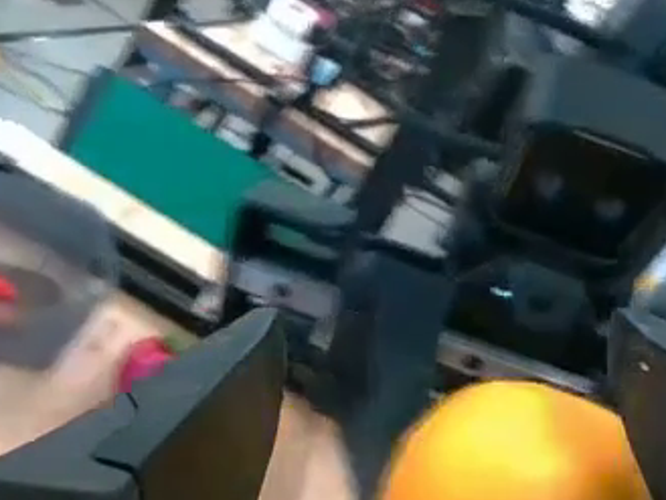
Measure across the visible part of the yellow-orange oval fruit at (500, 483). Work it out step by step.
Real span: about 4.0 cm
Edge pixels: (383, 483), (642, 483)
Span in pixels = 642 - 383 = 259 px
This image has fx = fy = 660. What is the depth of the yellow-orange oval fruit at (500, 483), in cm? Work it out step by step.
Distance from the camera = focal length * real span / span in pixels = 660 * 4.0 / 259 = 10.2 cm
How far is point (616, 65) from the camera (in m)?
0.232
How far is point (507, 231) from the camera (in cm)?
19.4
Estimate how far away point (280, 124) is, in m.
1.628
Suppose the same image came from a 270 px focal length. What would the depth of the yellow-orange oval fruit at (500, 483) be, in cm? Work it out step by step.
Distance from the camera = focal length * real span / span in pixels = 270 * 4.0 / 259 = 4.2 cm
